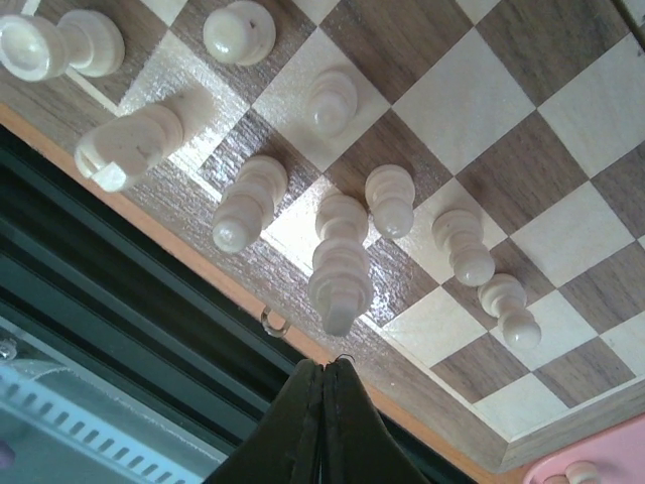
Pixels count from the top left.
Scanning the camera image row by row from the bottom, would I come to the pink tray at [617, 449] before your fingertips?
Yes.

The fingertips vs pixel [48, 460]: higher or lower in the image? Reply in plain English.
In the image, the fingertips appear higher than pixel [48, 460].

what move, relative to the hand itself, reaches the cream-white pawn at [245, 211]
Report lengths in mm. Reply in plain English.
It's 21 mm left, 36 mm up and 21 mm forward.

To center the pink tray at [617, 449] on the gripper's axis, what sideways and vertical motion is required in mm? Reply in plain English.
The move is 160 mm right and 125 mm down.

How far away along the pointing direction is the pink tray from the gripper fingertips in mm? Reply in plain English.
About 77 mm, forward only.

